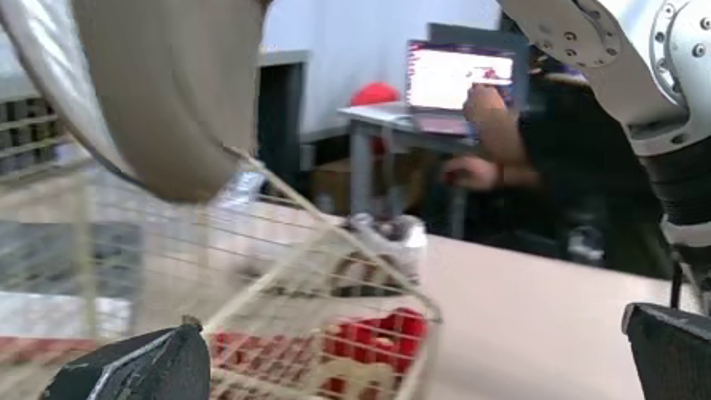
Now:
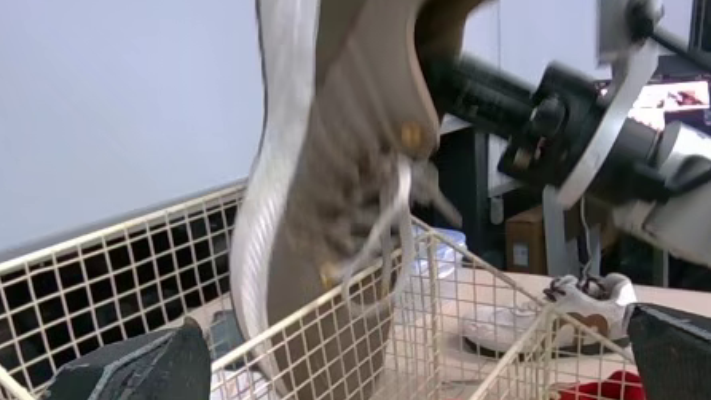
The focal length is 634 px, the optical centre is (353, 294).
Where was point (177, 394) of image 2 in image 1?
on the gripper
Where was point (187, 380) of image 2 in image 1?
on the gripper
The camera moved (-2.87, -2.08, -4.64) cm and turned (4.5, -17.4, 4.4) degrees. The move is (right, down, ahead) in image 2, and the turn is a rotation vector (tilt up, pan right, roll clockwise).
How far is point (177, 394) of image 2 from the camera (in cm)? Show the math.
In image 1: it moves with the camera, so can't triangulate
Depth by eye ≈ 8.4 cm
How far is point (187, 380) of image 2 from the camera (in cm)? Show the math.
In image 1: it moves with the camera, so can't triangulate
Depth by eye ≈ 8.9 cm
